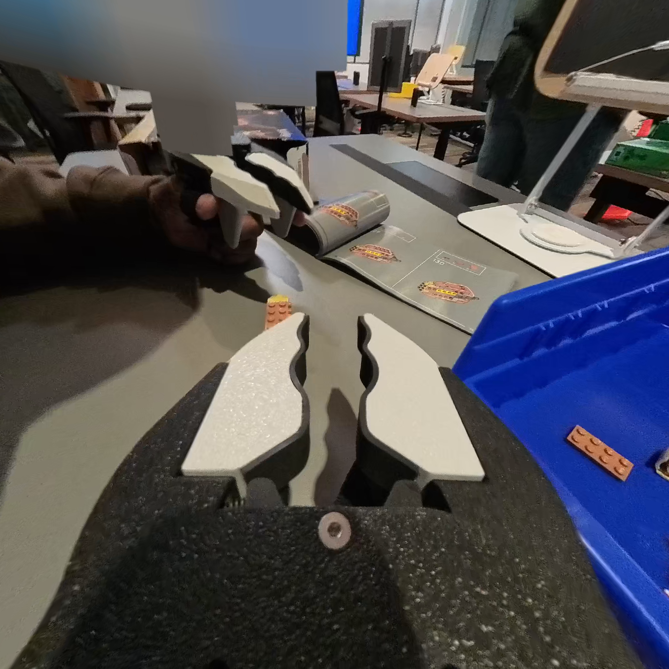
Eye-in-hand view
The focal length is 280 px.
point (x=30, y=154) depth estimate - 2.951 m
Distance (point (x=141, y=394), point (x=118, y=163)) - 0.596 m
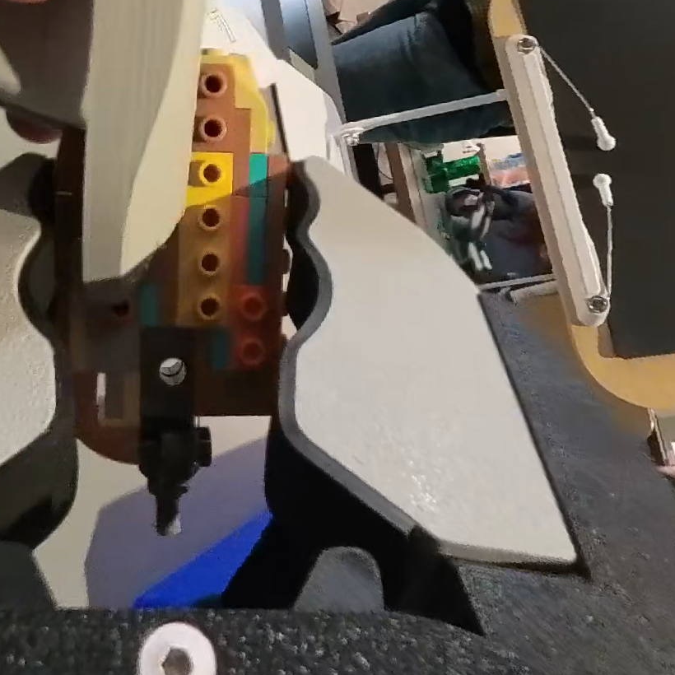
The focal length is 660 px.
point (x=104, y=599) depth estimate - 0.215 m
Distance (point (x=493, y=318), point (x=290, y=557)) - 0.136 m
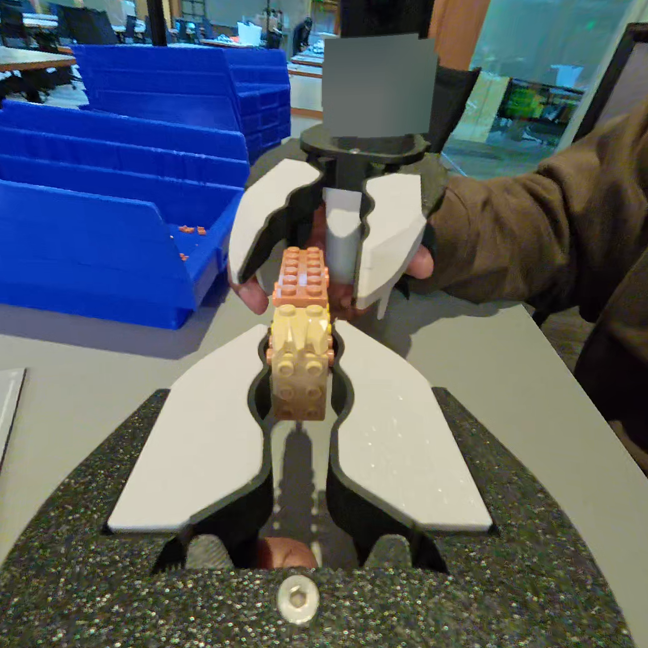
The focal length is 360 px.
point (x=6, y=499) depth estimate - 0.156 m
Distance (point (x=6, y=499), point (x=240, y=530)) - 0.167 m
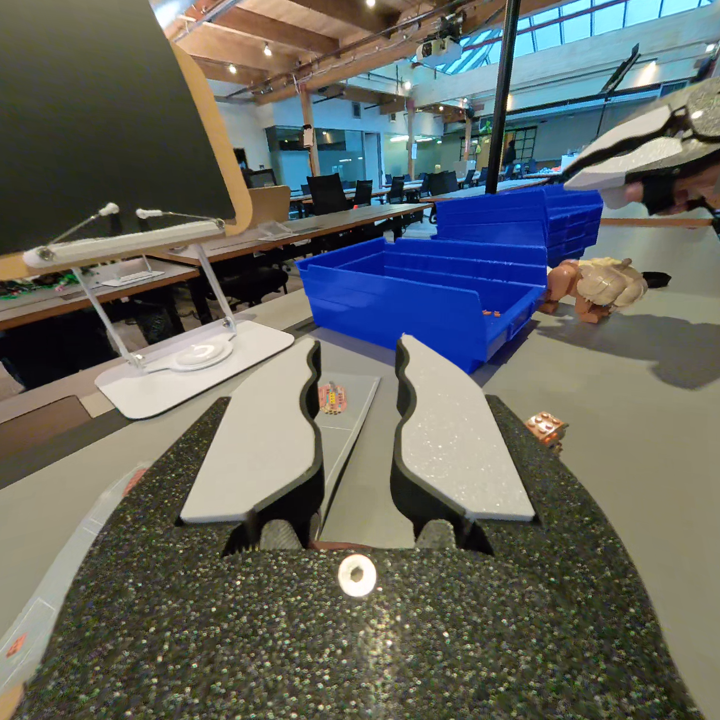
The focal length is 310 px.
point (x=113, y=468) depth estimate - 0.271 m
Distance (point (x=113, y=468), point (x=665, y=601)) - 0.392 m
